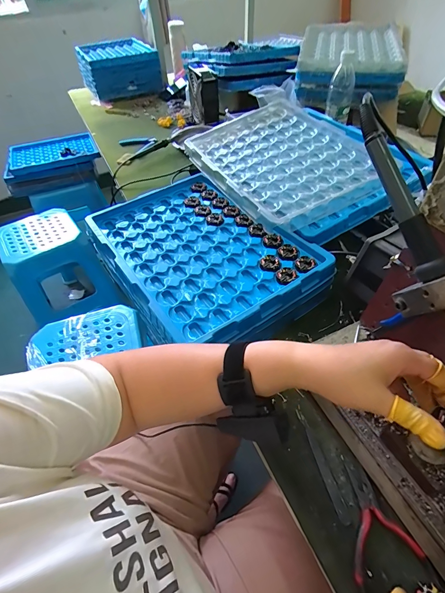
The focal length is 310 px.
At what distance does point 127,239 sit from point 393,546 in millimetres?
537

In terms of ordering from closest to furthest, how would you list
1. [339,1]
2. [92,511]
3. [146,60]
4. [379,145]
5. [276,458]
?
[379,145] → [92,511] → [276,458] → [146,60] → [339,1]

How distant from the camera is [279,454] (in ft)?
1.176

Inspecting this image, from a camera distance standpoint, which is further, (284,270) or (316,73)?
(316,73)

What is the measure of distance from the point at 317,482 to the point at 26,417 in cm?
29.3

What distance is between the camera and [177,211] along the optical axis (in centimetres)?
60.6

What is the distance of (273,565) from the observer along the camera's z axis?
1.286ft

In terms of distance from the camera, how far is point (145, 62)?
3.772 ft

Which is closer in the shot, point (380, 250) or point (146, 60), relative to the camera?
point (380, 250)

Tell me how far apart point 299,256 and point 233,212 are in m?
0.168

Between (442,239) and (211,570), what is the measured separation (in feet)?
1.632

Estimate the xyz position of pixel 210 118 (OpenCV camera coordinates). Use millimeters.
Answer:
(-39, -577, 1006)

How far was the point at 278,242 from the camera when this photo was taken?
0.510 meters

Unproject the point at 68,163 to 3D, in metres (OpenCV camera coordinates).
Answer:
(-0.695, -0.598, 1.397)

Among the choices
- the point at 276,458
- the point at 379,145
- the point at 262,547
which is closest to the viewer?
the point at 379,145

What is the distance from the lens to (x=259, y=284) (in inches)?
18.09

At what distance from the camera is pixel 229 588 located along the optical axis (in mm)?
397

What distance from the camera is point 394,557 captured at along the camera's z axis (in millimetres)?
287

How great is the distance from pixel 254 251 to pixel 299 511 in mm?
354

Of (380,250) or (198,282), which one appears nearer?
(380,250)

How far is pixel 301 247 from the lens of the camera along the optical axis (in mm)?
495

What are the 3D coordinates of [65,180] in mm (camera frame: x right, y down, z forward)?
(-749, -550, 1475)

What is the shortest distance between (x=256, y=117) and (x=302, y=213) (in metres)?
0.362
